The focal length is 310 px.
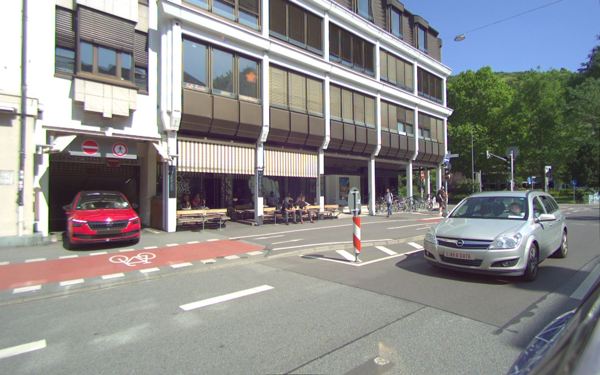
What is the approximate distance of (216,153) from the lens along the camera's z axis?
13.0 metres

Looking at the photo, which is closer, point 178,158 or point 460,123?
point 178,158

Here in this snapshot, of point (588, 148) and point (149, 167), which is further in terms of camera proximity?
point (588, 148)

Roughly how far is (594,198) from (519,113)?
110ft

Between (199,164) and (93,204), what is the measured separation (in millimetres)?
3897

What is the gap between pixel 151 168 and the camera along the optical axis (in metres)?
13.8

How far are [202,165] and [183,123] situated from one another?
1780 millimetres

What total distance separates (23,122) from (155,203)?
5.25 meters

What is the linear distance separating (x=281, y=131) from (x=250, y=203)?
4.10 metres

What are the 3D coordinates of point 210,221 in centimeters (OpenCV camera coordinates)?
(-389, 164, 1406)

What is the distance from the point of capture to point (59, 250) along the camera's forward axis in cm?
831

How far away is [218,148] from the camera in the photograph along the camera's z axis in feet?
42.9

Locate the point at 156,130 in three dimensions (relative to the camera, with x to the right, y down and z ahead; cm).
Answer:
(-524, -194, 1168)

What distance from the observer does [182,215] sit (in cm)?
1207

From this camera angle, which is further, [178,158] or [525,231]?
[178,158]

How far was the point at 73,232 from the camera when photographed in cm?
807

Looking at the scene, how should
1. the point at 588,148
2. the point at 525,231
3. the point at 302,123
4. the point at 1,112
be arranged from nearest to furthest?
1. the point at 525,231
2. the point at 1,112
3. the point at 302,123
4. the point at 588,148

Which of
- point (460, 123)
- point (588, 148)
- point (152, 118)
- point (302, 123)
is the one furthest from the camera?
point (460, 123)

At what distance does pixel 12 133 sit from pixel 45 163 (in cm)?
356

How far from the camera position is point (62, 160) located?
12.6 m

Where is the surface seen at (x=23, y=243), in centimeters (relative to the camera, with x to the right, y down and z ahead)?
(-753, 158, 856)

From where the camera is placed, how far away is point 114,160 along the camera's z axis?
13683mm

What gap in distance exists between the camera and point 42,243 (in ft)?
29.1
